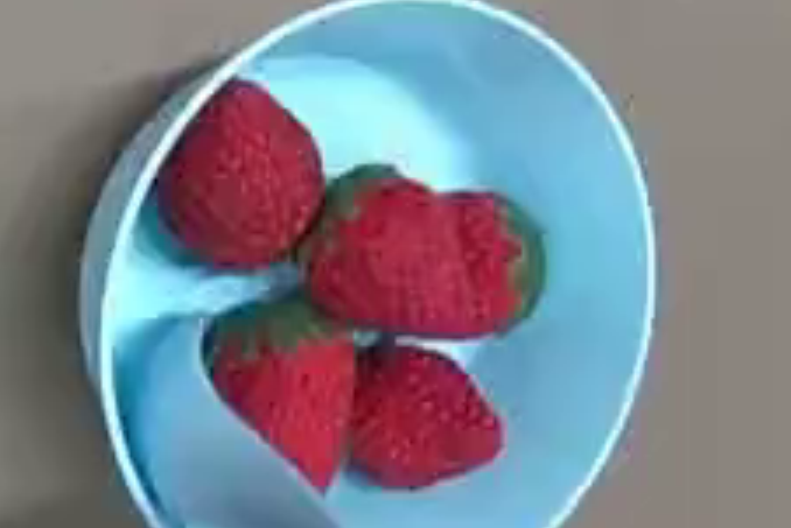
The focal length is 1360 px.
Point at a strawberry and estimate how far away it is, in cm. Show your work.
Pixel: (393, 257)
Edges: (403, 334), (431, 190)
Size in pixels = √((431 − 403)² + (334 − 190)²) = 147 px
True size ≈ 2.8 cm
Distance from the camera = focal length × true size / size in pixels = 1360 × 2.8 / 147 = 25.9 cm
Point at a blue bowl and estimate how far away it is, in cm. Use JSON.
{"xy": [617, 365], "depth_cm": 28.7}
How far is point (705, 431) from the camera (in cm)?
37.4
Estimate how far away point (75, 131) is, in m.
0.258
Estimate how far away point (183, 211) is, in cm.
23.8
